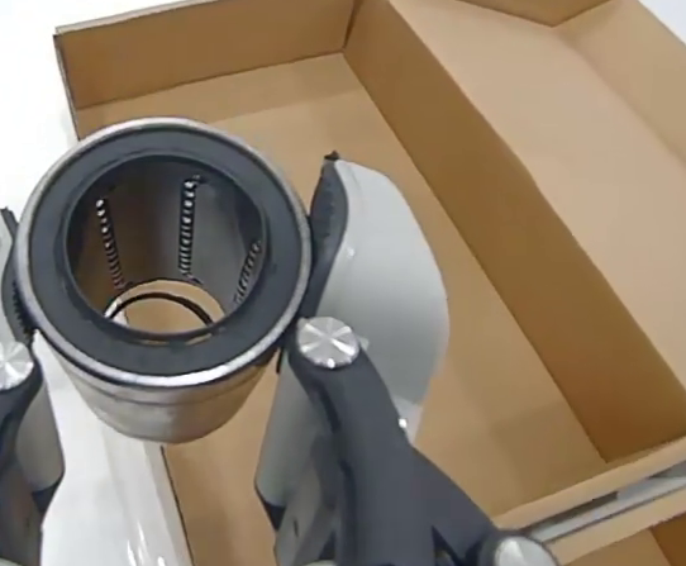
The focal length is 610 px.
1. Say which is nearer to the lens: the bearing at 157,390 or pixel 679,326.
The bearing at 157,390 is closer to the camera.
2. Estimate the camera's range to pixel 272,300.
Roughly 0.104 m.
3. what is distance of pixel 180,136 to the camera
Looks like 0.111 m.
4. For pixel 611,529 and pixel 547,341, which is farther from the camera?
Pixel 547,341 sits farther back.
5. pixel 60,303 or pixel 389,24 nearer to camera
Closer: pixel 60,303
